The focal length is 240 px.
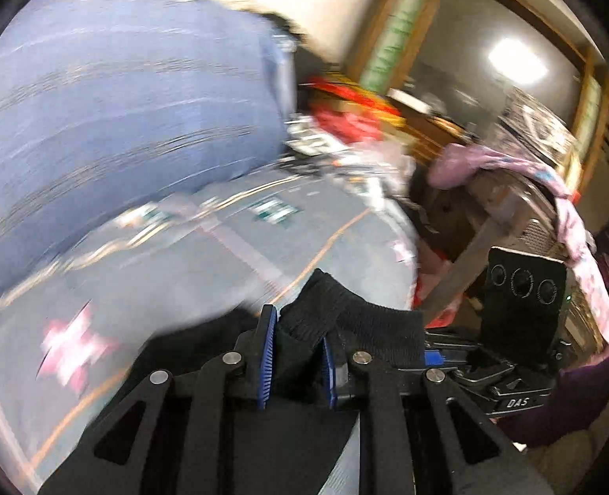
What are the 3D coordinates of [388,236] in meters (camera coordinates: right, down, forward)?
(0.220, -0.029, 0.608)

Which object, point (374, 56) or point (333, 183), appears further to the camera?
point (374, 56)

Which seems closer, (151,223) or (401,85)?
(151,223)

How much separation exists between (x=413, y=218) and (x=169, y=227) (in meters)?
0.933

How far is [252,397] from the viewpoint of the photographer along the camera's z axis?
6.1 centimetres

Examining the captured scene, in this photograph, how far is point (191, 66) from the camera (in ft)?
1.073

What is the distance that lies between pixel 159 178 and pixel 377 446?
460mm

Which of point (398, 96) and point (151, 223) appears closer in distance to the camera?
point (151, 223)

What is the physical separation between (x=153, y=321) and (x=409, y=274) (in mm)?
511

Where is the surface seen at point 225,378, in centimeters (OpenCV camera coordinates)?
(-2.4, 4.1, 6.5)

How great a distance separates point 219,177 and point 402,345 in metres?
0.521

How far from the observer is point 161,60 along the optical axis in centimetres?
26.6

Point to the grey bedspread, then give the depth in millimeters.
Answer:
(190, 266), 290 millimeters

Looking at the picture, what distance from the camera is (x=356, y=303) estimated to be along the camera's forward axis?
13.2 centimetres

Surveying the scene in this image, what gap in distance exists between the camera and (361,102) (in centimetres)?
69.3

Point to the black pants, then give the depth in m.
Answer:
(347,321), 0.126 m

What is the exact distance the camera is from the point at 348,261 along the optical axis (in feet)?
1.414

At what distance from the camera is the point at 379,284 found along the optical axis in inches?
16.92

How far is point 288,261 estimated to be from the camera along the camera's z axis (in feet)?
1.206
